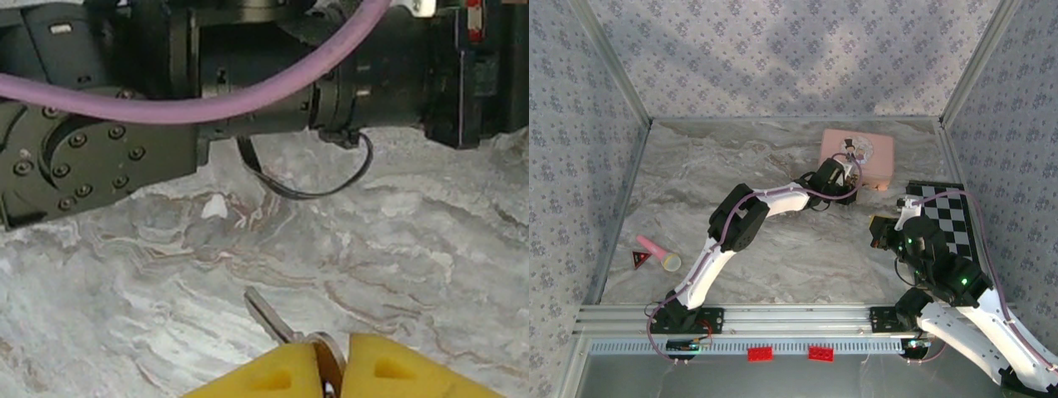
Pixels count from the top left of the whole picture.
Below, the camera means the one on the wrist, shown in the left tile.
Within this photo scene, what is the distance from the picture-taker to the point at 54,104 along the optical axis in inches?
7.15

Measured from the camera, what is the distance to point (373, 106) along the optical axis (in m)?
0.252

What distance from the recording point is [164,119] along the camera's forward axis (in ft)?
0.596

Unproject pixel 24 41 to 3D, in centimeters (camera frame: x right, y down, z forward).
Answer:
(-7.4, -4.9, 20.7)

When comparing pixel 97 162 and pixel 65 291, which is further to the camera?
pixel 65 291

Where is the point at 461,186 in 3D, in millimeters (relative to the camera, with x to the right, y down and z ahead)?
(109, -7, 360)

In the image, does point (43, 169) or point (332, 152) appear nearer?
point (43, 169)

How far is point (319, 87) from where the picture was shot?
24.0 centimetres

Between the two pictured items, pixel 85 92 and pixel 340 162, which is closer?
pixel 85 92

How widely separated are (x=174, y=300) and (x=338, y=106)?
233 mm

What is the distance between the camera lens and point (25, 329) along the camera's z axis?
0.501 m

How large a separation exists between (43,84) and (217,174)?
28.2 cm

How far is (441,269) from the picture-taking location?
34.9 centimetres

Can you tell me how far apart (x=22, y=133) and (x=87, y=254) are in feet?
1.024

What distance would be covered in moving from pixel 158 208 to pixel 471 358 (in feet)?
0.808

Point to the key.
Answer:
(270, 316)

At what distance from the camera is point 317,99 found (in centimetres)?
24.5

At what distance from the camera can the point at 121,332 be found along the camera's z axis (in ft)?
1.481
